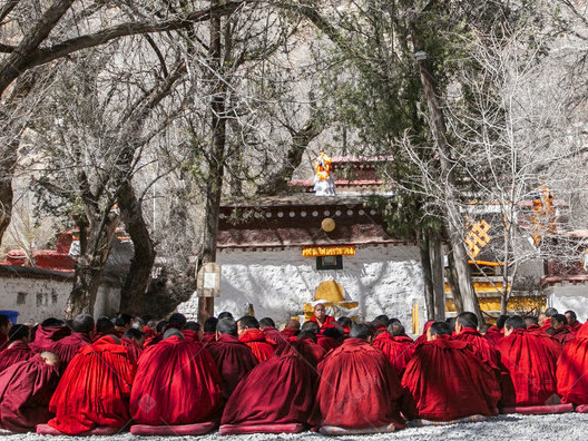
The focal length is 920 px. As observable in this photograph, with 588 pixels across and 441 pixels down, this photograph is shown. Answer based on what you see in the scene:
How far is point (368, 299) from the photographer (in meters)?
23.6

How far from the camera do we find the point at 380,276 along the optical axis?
77.7ft

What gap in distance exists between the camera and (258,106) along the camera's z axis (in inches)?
452

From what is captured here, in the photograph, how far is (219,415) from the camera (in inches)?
357

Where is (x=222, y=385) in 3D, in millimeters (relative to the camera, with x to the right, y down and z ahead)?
(-671, 1582, 9259)

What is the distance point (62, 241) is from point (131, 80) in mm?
18289

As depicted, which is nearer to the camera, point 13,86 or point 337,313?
point 13,86

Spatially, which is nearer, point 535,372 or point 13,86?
point 535,372

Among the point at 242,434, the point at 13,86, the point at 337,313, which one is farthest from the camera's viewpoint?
the point at 337,313

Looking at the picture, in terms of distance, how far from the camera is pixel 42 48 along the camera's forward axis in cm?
942

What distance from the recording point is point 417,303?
77.3 ft

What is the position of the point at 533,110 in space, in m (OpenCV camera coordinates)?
(4.65, -2.11, 17.41)

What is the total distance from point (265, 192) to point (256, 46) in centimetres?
466

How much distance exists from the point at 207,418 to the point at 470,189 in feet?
34.7

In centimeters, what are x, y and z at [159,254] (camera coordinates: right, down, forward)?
(-460, 113, 3321)

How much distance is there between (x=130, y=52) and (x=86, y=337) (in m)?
5.80

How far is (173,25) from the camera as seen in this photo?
9.27m

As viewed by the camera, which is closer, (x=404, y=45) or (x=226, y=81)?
(x=226, y=81)

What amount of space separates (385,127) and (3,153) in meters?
6.97

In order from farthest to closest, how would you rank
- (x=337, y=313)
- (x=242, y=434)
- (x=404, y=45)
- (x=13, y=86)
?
(x=337, y=313)
(x=404, y=45)
(x=13, y=86)
(x=242, y=434)

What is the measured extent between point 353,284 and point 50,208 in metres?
7.62

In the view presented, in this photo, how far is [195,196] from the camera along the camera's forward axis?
20813 mm

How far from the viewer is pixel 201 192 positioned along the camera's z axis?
19.6 meters
